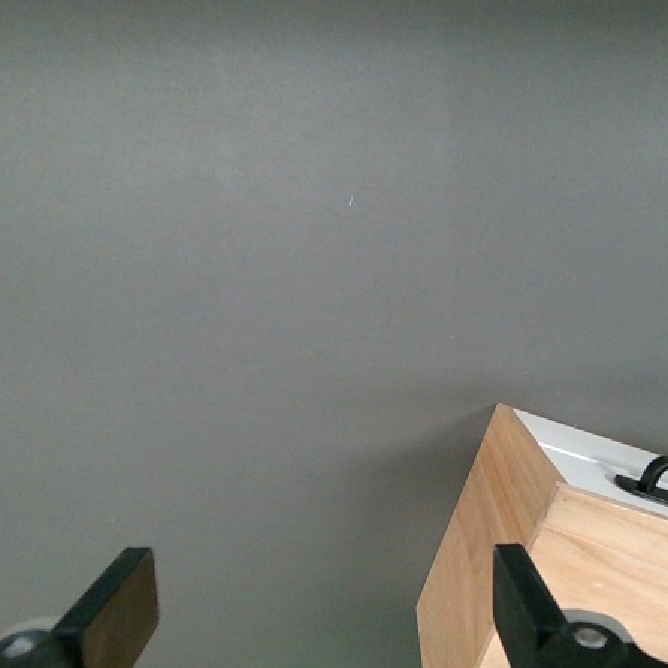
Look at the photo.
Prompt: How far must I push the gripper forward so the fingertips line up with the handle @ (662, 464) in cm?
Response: 28.4 centimeters

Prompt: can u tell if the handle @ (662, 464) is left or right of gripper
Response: Right

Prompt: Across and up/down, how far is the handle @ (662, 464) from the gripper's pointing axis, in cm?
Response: 24.4 centimeters right, 4.0 centimeters down

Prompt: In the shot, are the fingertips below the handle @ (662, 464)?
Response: Yes

